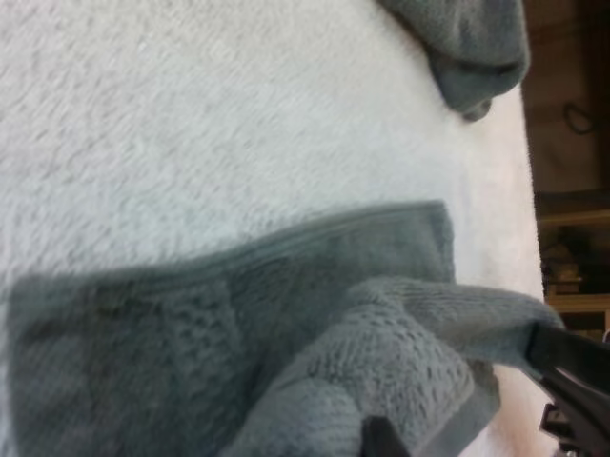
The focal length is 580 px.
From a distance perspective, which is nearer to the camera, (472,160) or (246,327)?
(246,327)

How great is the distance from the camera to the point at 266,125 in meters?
0.20

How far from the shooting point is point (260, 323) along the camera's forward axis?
18.5 cm

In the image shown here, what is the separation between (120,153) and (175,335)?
0.05 meters

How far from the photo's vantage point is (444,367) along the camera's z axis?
0.12 meters

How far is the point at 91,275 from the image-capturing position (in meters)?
0.14

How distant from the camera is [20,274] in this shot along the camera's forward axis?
12.2cm

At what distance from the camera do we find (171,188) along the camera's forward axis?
15.8 centimetres

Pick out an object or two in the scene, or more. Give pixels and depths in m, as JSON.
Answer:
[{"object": "towel", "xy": [287, 325], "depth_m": 0.193}]

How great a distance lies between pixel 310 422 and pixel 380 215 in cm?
17.3

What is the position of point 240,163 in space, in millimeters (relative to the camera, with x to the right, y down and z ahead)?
(-24, -24, 183)

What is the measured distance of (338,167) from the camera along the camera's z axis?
0.772 ft

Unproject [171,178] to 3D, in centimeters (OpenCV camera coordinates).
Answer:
(-4.0, -1.6, 15.8)

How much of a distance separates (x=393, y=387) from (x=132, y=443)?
0.236ft

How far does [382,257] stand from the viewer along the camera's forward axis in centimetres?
25.3

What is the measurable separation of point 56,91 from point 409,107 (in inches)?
7.94

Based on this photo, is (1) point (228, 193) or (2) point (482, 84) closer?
(1) point (228, 193)

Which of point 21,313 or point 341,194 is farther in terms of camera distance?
point 341,194
